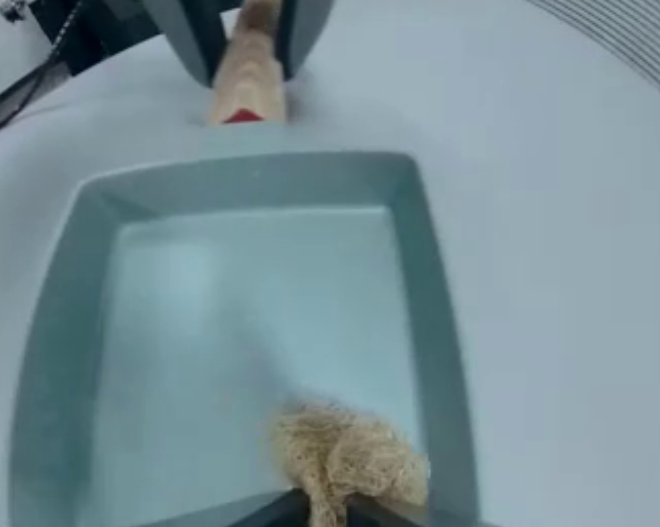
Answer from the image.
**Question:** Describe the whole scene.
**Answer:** A pale blue-green, roughly rectangular pan sits on a whitish surface, with a wooden handle at the top held between dark gripper-like parts. A tan, fibrous bundle is at the bottom of the view, near the tips of dark fingers. Some dark equipment and a cable show in the upper left corner.

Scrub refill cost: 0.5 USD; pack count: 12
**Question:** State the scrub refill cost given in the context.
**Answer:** The scrub refill cost is 0.5 USD.

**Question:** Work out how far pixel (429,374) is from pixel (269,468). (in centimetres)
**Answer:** 7.5

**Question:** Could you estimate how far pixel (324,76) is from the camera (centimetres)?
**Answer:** 22.8

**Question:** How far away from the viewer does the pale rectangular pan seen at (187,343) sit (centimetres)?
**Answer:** 12.2

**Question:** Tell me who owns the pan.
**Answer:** Can't tell from the photo.

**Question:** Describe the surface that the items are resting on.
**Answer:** They are on a smooth, plain, whitish surface with a curved edge.

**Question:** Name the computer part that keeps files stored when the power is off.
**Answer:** The storage drive, such as an SSD.

